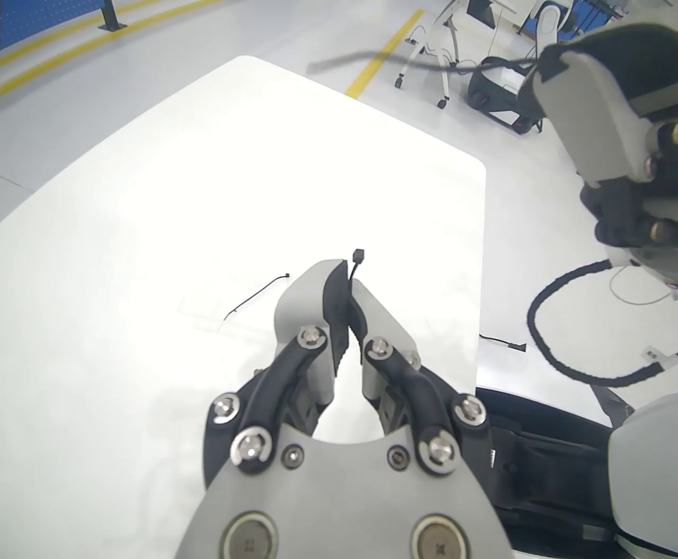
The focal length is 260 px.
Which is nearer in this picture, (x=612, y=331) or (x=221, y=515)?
(x=221, y=515)

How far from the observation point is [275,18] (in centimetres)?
208.3

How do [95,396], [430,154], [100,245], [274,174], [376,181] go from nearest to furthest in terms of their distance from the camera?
[95,396], [100,245], [274,174], [376,181], [430,154]

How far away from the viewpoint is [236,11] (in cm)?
199.3

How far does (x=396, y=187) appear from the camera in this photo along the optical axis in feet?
1.445

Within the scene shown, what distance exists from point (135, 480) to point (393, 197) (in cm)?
46.1

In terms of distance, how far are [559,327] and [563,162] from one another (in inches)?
68.12

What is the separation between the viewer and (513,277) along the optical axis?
4.455 ft

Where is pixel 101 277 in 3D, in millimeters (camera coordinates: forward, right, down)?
(258, -261, -2)

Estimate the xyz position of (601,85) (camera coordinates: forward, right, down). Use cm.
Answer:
(6.5, 7.6, -5.8)

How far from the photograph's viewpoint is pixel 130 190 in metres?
0.312

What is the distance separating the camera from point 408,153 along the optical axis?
49.6 cm

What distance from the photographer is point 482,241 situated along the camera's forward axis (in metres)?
0.431

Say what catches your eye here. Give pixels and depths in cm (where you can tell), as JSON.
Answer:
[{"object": "black strip", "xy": [371, 54], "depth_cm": 216.2}, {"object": "loose zip tie", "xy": [262, 289]}, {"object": "held zip tie", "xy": [359, 255]}]

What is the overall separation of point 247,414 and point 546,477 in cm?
76.8

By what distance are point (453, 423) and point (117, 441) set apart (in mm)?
280

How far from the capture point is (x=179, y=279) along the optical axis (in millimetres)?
278

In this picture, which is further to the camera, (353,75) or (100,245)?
(353,75)
